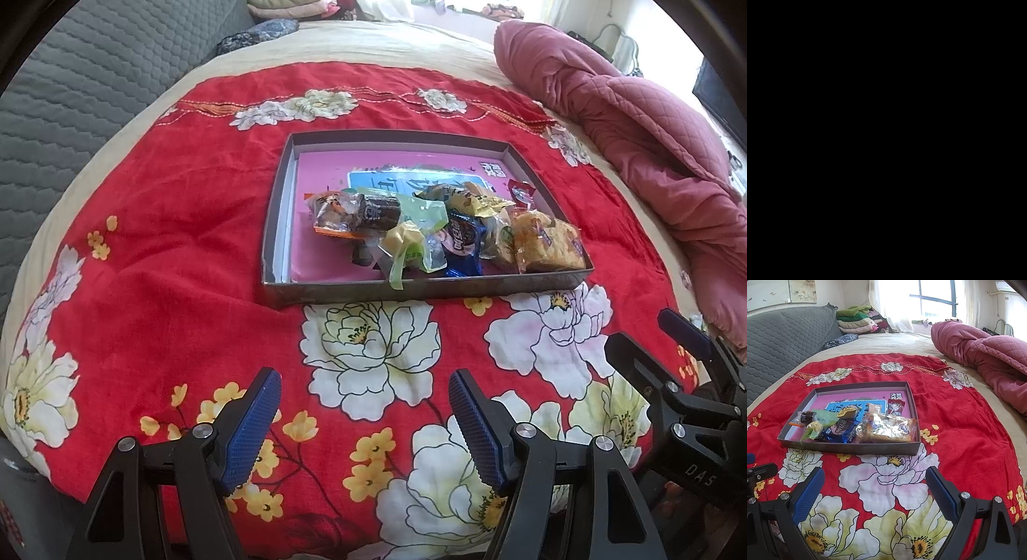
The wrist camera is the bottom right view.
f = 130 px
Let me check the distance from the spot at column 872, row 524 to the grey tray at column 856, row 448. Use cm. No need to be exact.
My estimate is 13 cm.
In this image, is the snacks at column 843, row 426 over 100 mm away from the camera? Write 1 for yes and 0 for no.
1
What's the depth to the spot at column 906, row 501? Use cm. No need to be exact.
The camera is 16 cm from the spot at column 906, row 501.
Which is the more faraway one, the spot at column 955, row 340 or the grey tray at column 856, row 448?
The spot at column 955, row 340 is more distant.
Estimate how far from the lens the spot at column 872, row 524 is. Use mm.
About 133 mm from the camera.
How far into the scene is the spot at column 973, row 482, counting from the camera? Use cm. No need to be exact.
Depth: 17 cm.
